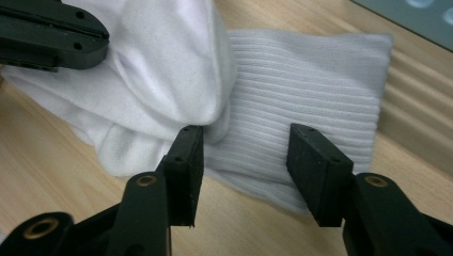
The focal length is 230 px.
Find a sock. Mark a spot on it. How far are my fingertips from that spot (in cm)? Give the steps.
Where the fingertips would meet: pixel (244, 141), depth ~ 11.2 cm
Sock: pixel (315, 91), depth ~ 9.3 cm
Ahead = object depth - fingertip depth = 9.3 - 11.2 = -1.9 cm
Right of the fingertips ~ 2.7 cm
Down from the fingertips ~ -2.1 cm
Total distance = sqrt(ahead**2 + right**2 + down**2) = sqrt((-1.9)**2 + 2.7**2 + (-2.1)**2) = 3.9 cm
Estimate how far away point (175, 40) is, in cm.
10.1
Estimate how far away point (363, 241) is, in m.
0.061
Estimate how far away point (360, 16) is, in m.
0.112
